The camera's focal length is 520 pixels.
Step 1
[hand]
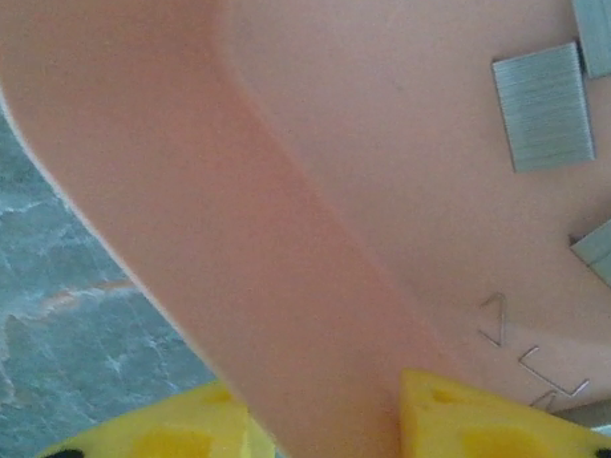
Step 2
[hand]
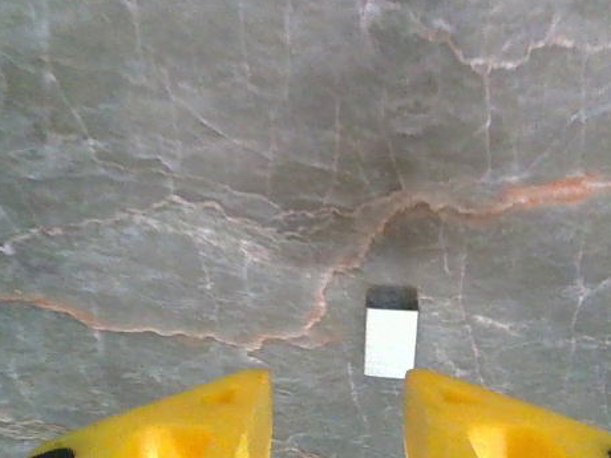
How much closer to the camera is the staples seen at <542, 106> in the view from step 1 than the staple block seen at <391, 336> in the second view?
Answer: 4 cm
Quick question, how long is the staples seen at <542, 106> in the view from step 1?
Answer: 2 cm
